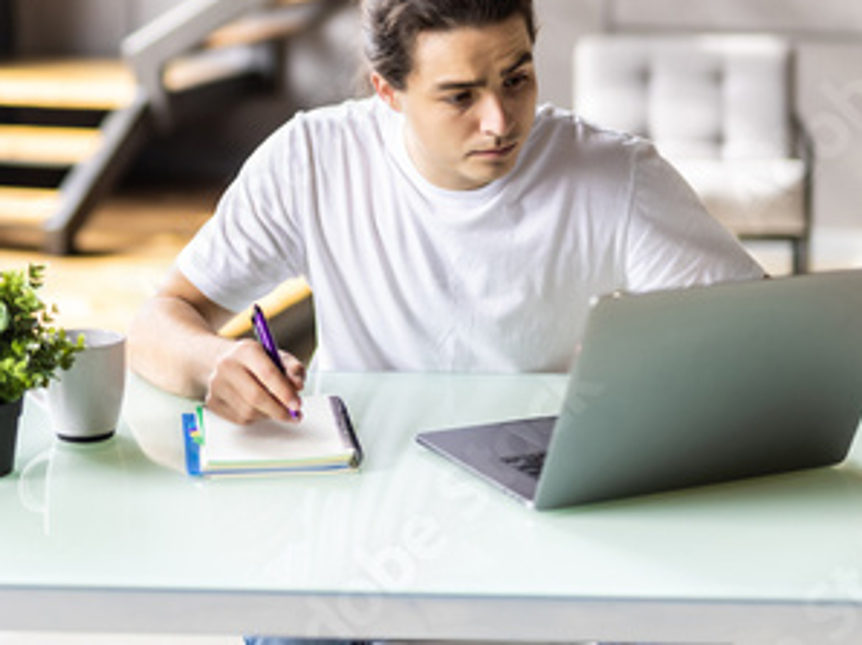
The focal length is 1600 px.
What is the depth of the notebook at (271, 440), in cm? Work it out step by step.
Opposite edges: (183, 443), (356, 432)
True size ≈ 17.6 cm
Apparent size = √((356 − 183)² + (443 − 432)²) = 173 px
Distance from the camera = focal length × true size / apparent size = 1600 × 17.6 / 173 = 162.8 cm
